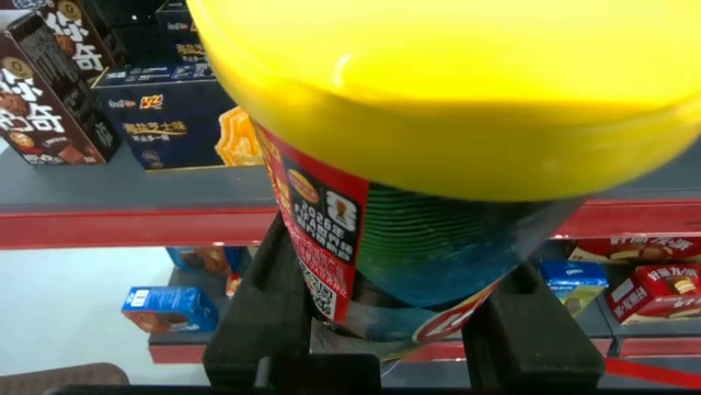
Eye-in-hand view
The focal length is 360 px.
(1) 500 mm: is the point at column 134, row 103 farther than that from the camera?
Solution: No.
(2) 1000 mm: is the point at column 177, row 330 farther than that from the camera?
Solution: No.
(3) 1300 mm: is the point at column 611, row 260 farther than that from the camera?
Solution: No.
